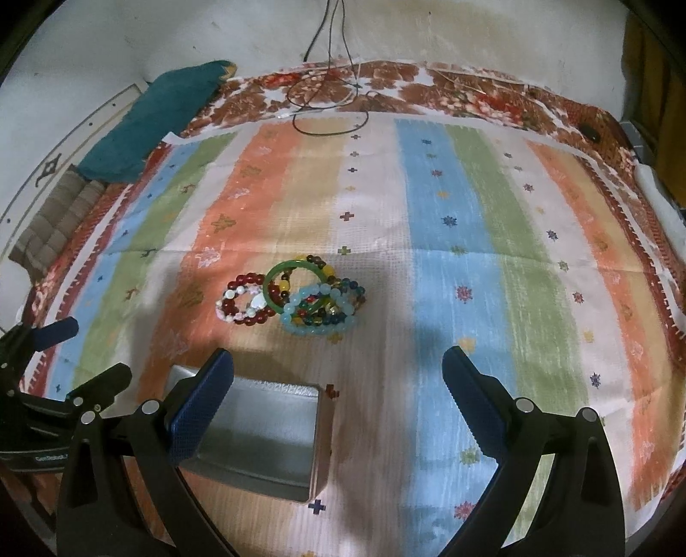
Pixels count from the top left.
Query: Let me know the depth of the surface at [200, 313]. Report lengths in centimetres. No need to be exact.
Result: About 29 centimetres.
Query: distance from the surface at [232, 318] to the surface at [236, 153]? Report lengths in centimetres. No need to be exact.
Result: roughly 39 centimetres
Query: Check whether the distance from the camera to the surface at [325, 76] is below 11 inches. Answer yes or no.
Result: No
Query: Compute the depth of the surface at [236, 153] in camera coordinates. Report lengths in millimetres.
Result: 487 millimetres.
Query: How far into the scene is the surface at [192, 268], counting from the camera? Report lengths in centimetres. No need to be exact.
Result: 33 centimetres or so.
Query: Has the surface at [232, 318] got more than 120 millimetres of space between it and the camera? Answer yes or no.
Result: Yes
